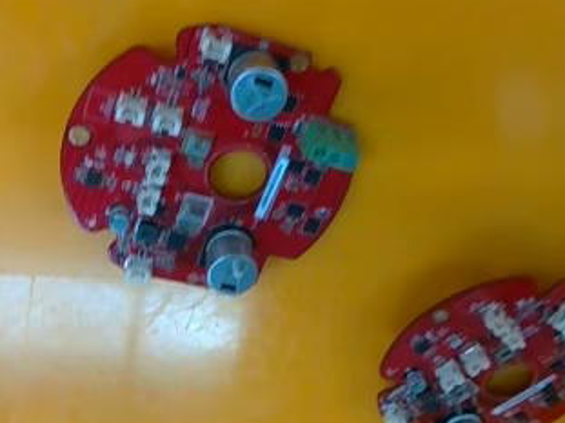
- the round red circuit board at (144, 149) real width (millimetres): 89
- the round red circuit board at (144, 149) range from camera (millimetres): 219
